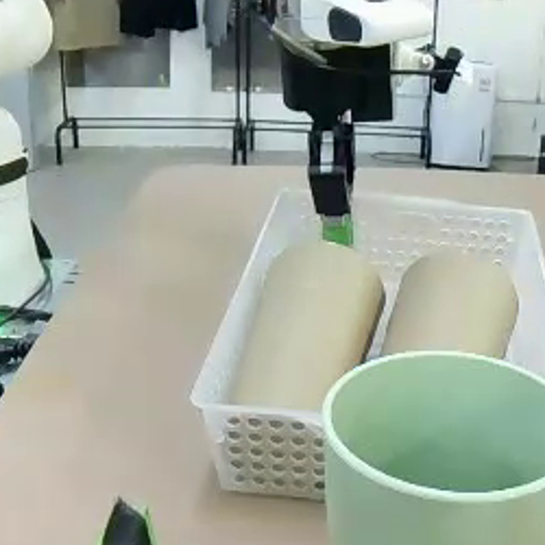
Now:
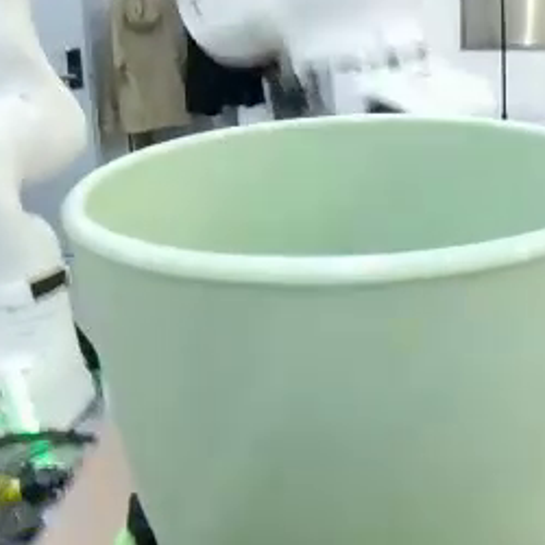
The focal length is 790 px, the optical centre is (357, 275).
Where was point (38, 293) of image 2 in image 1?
[1, 179]
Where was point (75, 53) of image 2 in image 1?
out of view
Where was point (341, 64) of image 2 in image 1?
out of view
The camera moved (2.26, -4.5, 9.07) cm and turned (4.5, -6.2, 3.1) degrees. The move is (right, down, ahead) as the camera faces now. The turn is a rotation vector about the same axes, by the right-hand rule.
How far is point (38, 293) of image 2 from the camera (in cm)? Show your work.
Match in image 1: (1, 179)
Lens distortion: too large to triangulate
Depth by eye ~ 82.8 cm
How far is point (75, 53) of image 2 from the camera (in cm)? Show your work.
Match in image 1: out of view, so can't triangulate
Depth by eye ~ 368.1 cm
